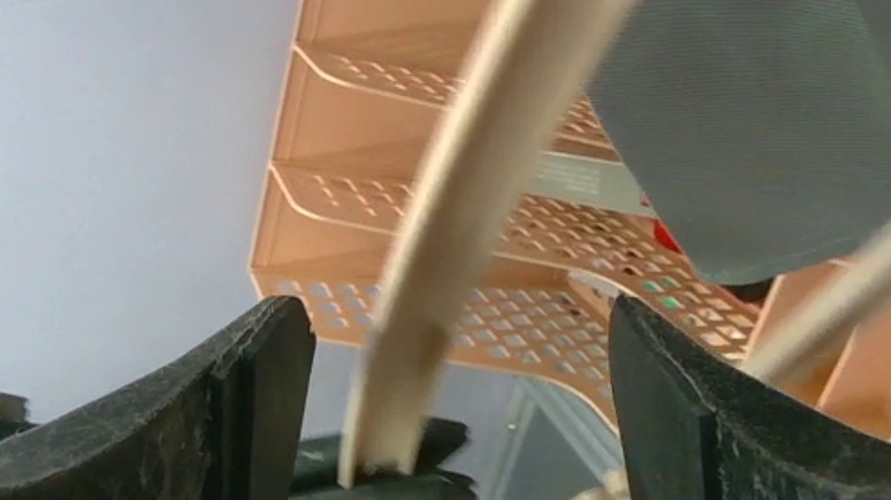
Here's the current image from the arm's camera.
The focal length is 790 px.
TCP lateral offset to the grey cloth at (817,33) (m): 0.077 right
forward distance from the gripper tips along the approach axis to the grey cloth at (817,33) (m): 0.057
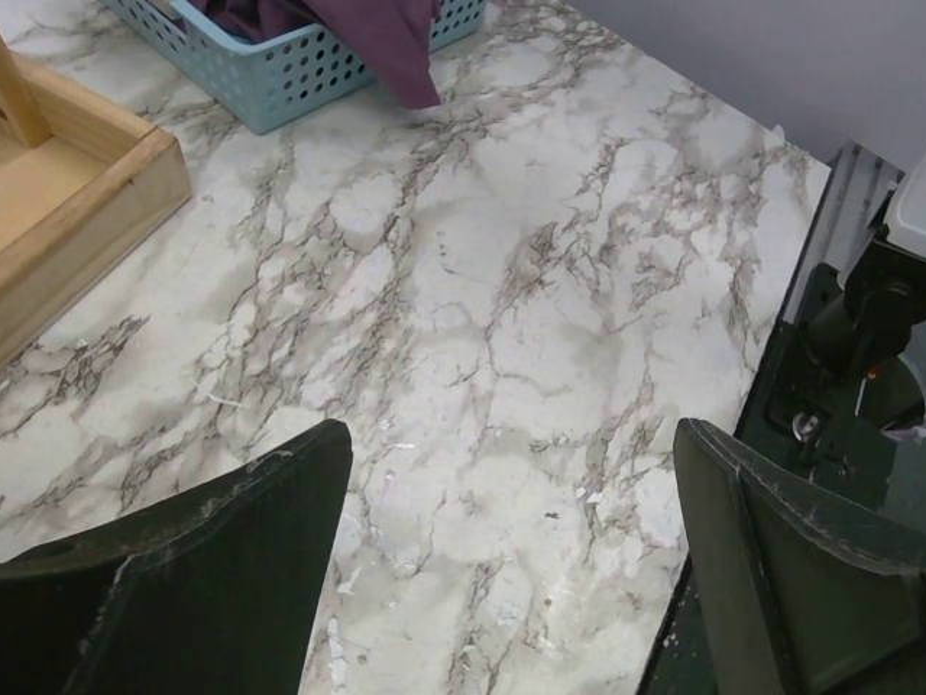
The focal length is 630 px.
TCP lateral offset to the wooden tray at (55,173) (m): 0.318 left
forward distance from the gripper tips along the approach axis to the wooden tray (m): 0.280
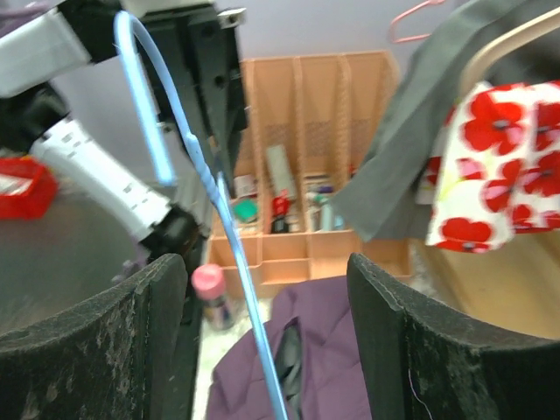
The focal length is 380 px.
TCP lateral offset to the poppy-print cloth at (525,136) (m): 0.236 right
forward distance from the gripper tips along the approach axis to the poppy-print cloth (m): 0.198
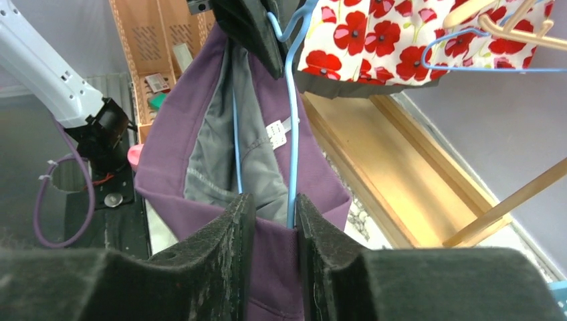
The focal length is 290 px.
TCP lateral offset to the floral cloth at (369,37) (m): 0.144 right
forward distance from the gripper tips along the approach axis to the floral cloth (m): 0.380
